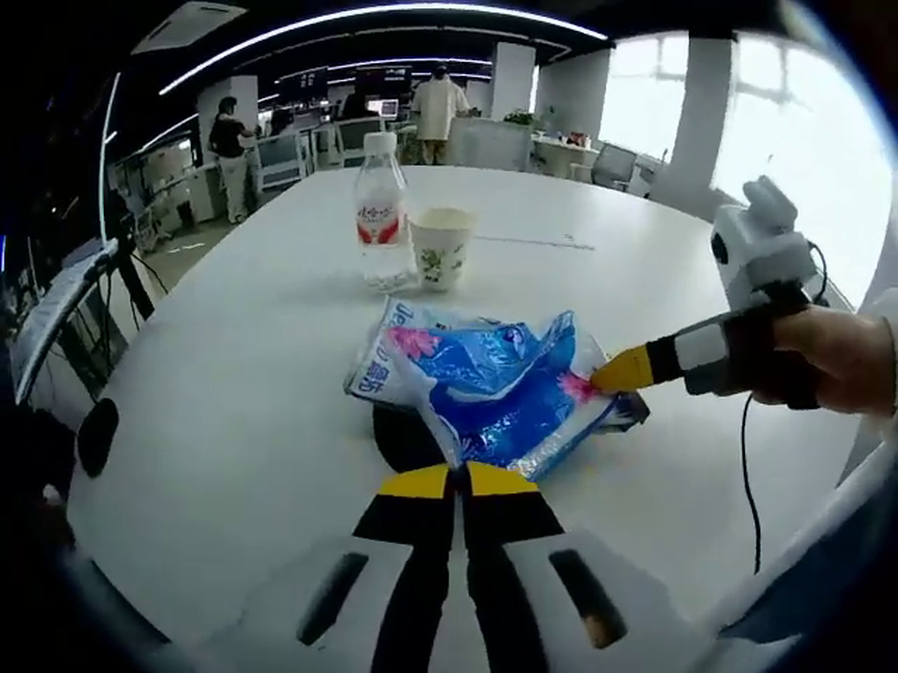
From the viewpoint of this photo, the paper cup at 441,232 is 11.1 inches away.
The paper cup at 441,232 is approximately 2.4 inches in width.
